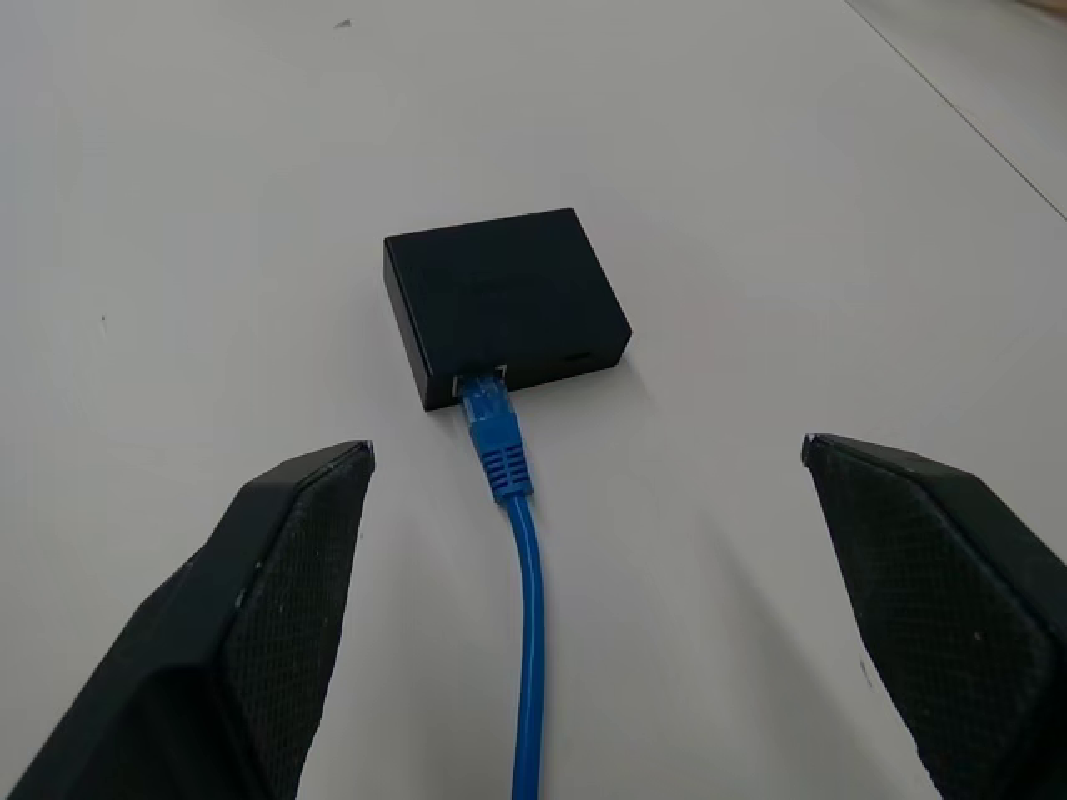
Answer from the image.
width (the small black box at pixel [505, 295]) (m): 0.06
